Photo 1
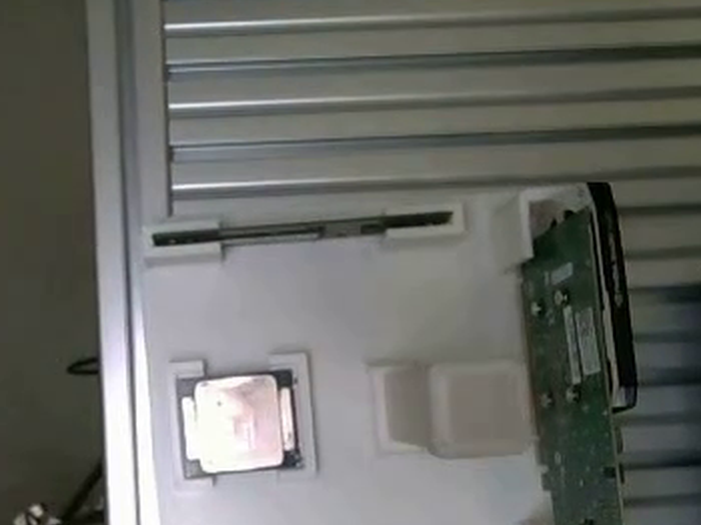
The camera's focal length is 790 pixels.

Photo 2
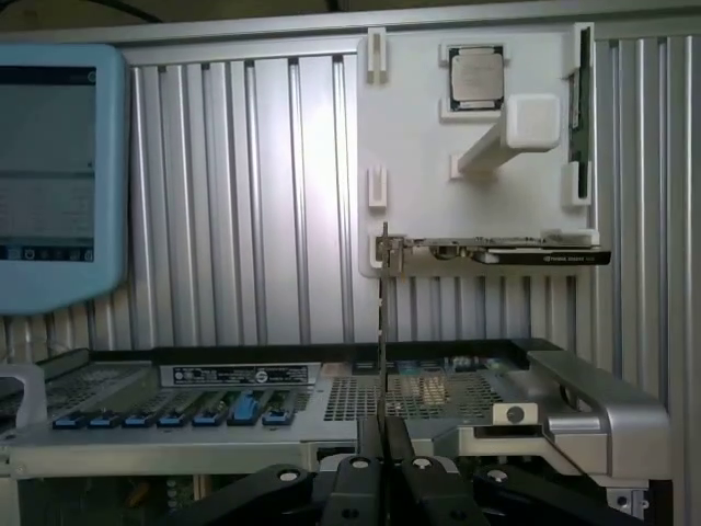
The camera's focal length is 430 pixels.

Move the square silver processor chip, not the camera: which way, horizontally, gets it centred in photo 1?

right

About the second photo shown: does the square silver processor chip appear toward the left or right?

right

